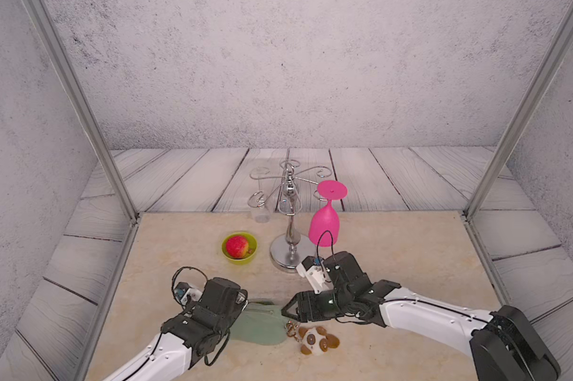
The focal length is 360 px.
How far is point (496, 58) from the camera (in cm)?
88.7
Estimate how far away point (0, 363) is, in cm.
68.7
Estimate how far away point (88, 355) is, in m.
0.940
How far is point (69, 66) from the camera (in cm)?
87.8
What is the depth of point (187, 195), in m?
1.217
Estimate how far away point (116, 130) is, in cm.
103.1
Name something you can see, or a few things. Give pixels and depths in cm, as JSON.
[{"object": "red apple", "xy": [236, 246], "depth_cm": 106.8}, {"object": "clear hanging glass", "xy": [261, 210], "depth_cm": 106.3}, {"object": "green bowl", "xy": [252, 243], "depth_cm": 109.9}]
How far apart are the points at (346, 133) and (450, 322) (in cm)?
67.3
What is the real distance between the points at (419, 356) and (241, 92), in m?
0.830
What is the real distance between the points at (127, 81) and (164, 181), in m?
0.332
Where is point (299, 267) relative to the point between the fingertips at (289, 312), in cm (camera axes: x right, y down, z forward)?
2.3, -10.8, -2.2
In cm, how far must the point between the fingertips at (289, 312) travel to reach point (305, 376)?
16.9
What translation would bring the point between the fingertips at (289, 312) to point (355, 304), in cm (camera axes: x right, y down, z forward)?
12.3, -5.1, -17.5
